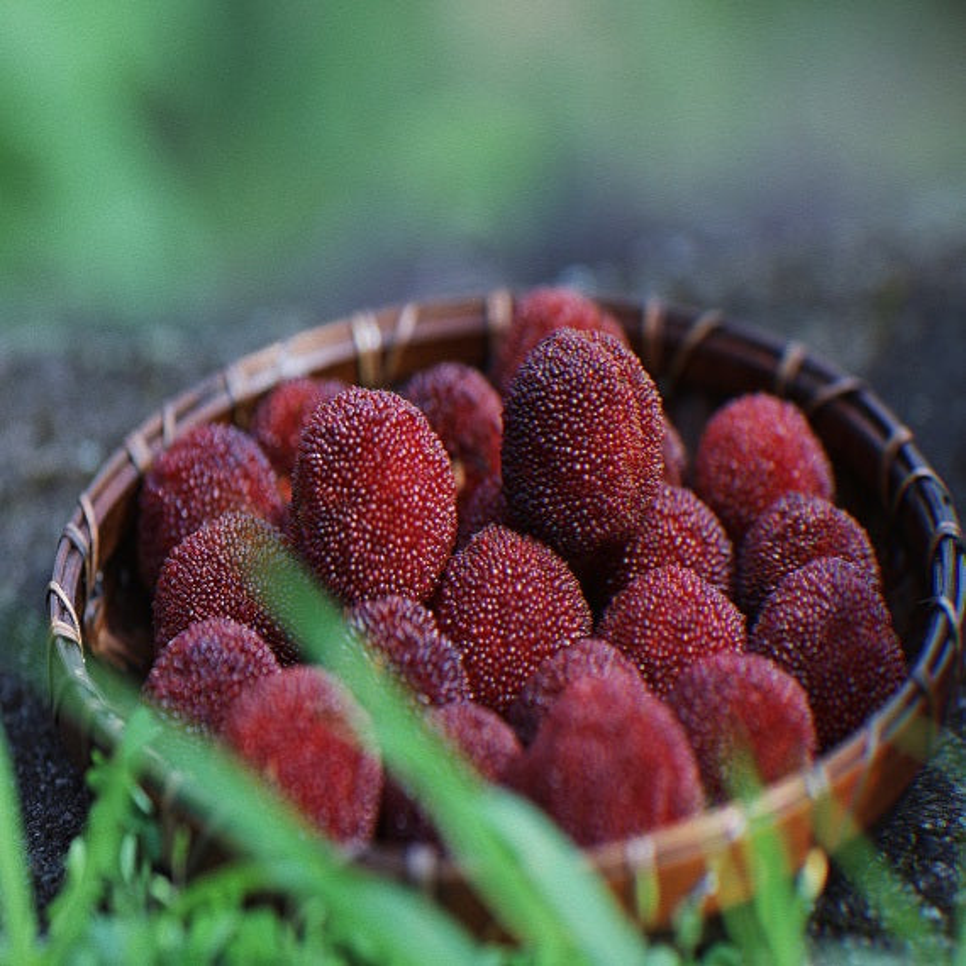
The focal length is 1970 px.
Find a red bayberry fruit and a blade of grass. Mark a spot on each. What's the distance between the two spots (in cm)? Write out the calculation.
Red bayberry fruit: pixel (582, 443), depth ≈ 32.0 cm
Blade of grass: pixel (465, 804), depth ≈ 25.0 cm
Offset across the image ≈ 5.1 cm
Depth offset = 32.0 − 25.0 = 7.0 cm
Distance = √(offset across the image² + depth offset²) = √(5.1² + 7.0²) = 8.7 cm
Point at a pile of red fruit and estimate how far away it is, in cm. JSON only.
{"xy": [524, 587], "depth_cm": 31.8}
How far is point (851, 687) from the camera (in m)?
0.31
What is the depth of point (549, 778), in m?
0.28
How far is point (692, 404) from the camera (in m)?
0.40
